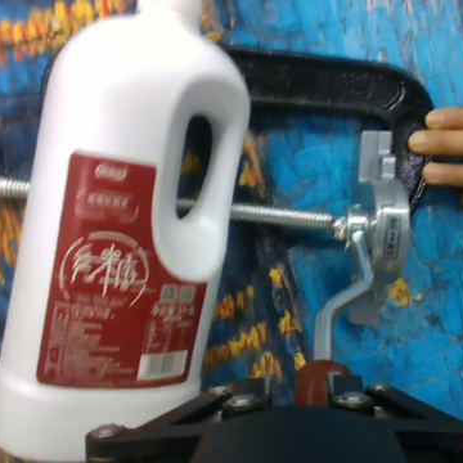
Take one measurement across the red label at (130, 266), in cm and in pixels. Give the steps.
Actual size ≈ 13.0 cm
Endpoints: (112, 387), (146, 166)
Size in the image = √((146 − 112)² + (387 − 166)²) = 224 px
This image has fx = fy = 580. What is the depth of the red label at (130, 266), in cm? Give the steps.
Distance from the camera = focal length × actual size / size in the image = 580 × 13.0 / 224 = 33.7 cm
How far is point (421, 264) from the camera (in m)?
0.463
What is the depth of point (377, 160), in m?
0.423
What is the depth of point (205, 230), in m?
0.384
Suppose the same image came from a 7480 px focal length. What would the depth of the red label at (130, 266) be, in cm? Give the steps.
Distance from the camera = focal length × actual size / size in the image = 7480 × 13.0 / 224 = 434.1 cm
